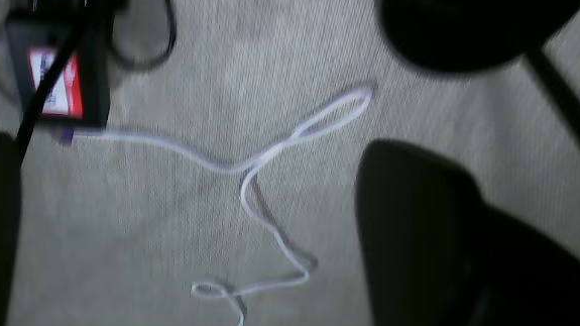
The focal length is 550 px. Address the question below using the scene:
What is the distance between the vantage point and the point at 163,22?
0.61 metres

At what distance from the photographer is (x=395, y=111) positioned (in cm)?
72.9

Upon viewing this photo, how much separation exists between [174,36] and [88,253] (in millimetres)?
412

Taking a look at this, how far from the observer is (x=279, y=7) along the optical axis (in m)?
0.62

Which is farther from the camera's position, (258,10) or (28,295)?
(28,295)

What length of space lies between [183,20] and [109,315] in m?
0.60

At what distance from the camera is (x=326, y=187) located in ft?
2.64

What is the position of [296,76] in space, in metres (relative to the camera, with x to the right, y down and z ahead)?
(0.004, -0.100, 0.676)

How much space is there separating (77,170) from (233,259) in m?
0.30

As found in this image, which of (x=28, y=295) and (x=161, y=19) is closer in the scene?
(x=161, y=19)

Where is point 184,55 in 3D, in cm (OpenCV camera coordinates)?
(-12.2, -12.3, 63.7)

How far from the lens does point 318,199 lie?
82.0cm

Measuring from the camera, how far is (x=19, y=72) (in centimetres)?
53.8

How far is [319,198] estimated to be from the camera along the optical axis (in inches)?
32.30

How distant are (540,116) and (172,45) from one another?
1.511 ft

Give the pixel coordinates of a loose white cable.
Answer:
(277, 240)

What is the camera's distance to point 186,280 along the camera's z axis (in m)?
0.91
